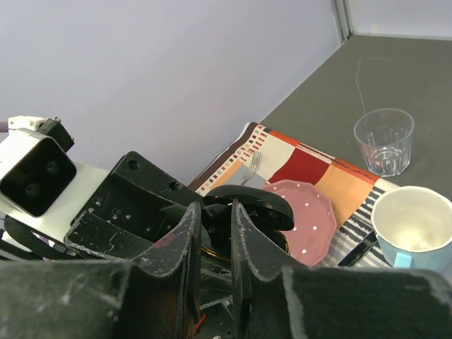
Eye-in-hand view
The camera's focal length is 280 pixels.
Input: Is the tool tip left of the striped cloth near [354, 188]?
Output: yes
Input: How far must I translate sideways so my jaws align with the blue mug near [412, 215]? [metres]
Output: right: 0.240 metres
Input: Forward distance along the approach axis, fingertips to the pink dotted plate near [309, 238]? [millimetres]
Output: about 129 millimetres
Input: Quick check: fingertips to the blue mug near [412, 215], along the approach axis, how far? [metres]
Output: about 0.099 metres
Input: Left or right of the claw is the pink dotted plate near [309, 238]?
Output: right
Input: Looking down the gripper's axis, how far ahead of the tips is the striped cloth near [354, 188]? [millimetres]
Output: about 202 millimetres
